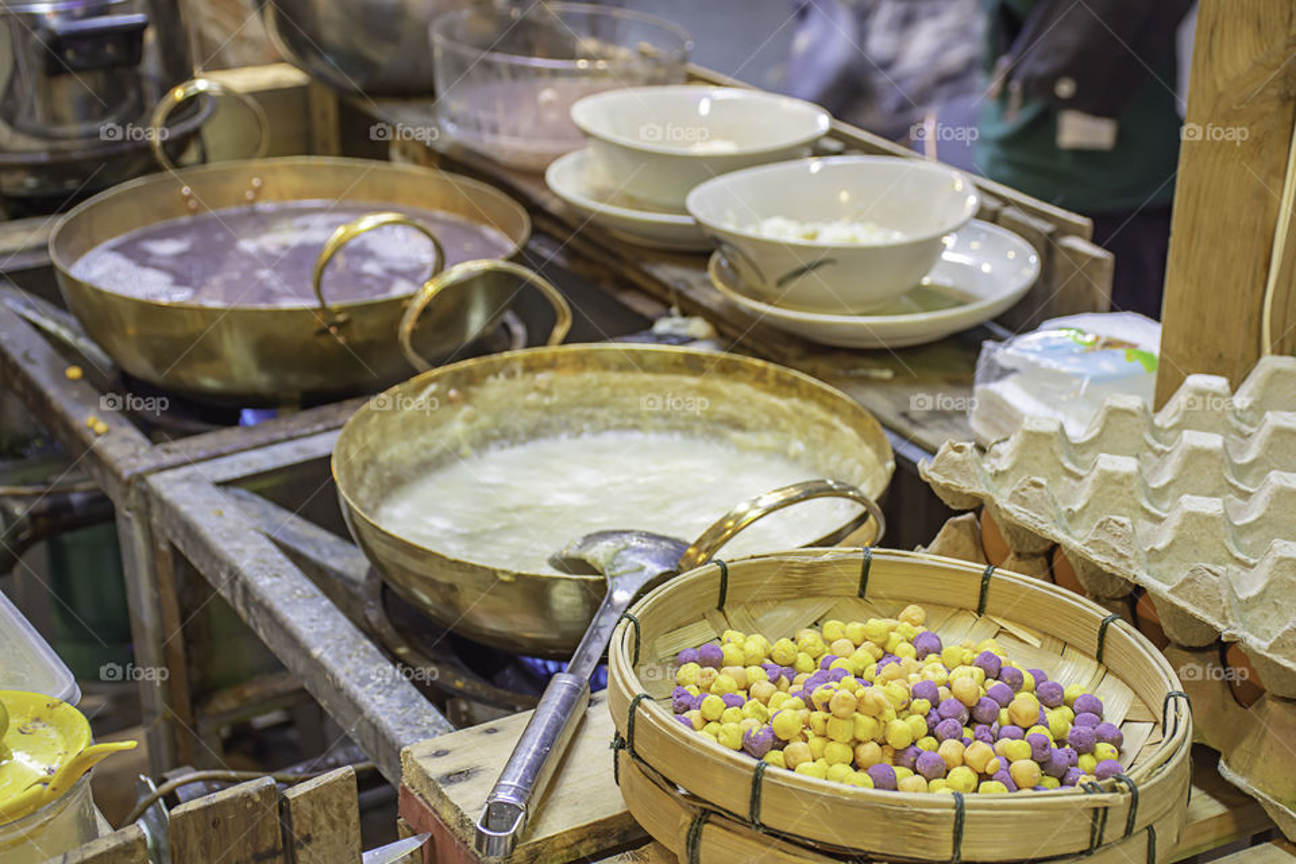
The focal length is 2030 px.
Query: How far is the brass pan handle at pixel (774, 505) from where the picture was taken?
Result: The camera is 130.8 centimetres from the brass pan handle at pixel (774, 505).
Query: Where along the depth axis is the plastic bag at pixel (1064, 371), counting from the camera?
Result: The depth is 154.4 centimetres.
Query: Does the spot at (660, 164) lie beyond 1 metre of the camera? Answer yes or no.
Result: yes
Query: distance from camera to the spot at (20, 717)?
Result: Somewhere near 120.6 centimetres.
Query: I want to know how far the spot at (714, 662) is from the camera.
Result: 120.1 centimetres.
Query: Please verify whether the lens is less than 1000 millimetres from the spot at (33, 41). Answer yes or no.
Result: no
